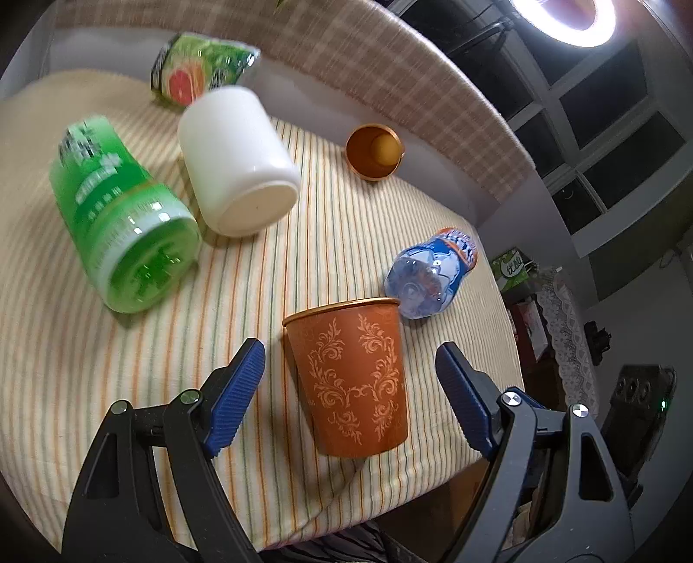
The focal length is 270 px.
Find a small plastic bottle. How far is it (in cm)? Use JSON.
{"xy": [427, 272], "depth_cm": 21.2}
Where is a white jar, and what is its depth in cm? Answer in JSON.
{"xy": [244, 176], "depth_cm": 13.3}
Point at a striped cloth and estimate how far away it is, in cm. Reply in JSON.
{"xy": [241, 302], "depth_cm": 16.6}
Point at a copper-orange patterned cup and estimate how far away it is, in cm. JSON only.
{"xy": [347, 347], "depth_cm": 12.9}
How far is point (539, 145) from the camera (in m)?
1.203
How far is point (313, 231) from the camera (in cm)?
23.6
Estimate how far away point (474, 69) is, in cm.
86.2
